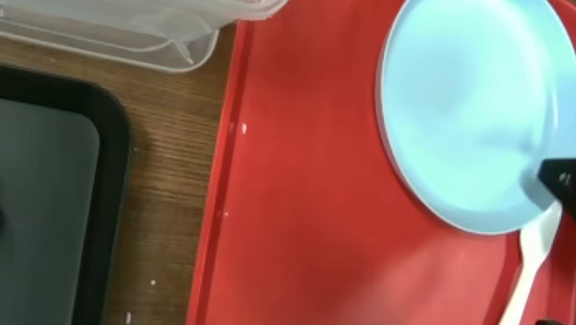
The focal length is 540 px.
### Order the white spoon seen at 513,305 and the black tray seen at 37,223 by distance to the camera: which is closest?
the black tray

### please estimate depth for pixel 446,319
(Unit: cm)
37.4 centimeters

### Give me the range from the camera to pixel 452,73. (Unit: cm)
38.1 centimeters

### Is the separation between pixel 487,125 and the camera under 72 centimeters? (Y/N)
Y

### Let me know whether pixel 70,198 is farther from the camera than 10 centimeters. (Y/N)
Y

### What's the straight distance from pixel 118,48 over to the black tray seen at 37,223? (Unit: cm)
9.9 centimeters

